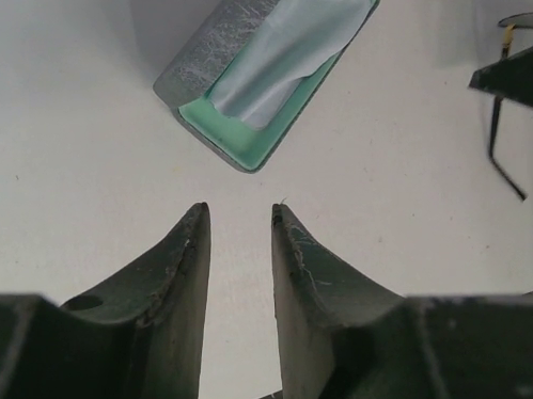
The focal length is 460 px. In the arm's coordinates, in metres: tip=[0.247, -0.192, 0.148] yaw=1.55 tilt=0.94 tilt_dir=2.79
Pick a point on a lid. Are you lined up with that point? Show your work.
Lid: at (218, 40)
Where the gripper would land if lowered vertically: (148, 186)
Gap right in the image ~ 0.015 m
Gap up in the image ~ 0.071 m
Image right, in the arm's axes = (cos(yaw), sin(yaw)) = (cos(1.55), sin(1.55)) = (0.021, 1.000)
Image up, in the arm's axes = (-sin(yaw), cos(yaw)) = (-1.000, 0.021)
Move = gap right * image right + gap up * image up = 0.015 * (0.021, 1.000) + 0.071 * (-1.000, 0.021) = (-0.071, 0.016) m
New position = tip + move = (0.247, -0.192) + (-0.071, 0.016) = (0.176, -0.176) m
Distance to move = sqrt((-0.071)**2 + 0.016**2) = 0.073 m
Lined up (within 0.02 m)? 0.073 >= 0.02, so no
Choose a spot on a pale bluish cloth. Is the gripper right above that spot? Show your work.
Pale bluish cloth: at (310, 27)
Where the gripper would land if lowered vertically: (148, 186)
Gap right in the image ~ 0.112 m
Gap up in the image ~ 0.107 m
Image right, in the arm's axes = (cos(yaw), sin(yaw)) = (cos(1.55), sin(1.55)) = (0.021, 1.000)
Image up, in the arm's axes = (-sin(yaw), cos(yaw)) = (-1.000, 0.021)
Move = gap right * image right + gap up * image up = 0.112 * (0.021, 1.000) + 0.107 * (-1.000, 0.021) = (-0.105, 0.114) m
New position = tip + move = (0.247, -0.192) + (-0.105, 0.114) = (0.142, -0.078) m
Distance to move = sqrt((-0.105)**2 + 0.114**2) = 0.155 m
Lined up (within 0.02 m)? 0.155 >= 0.02, so no
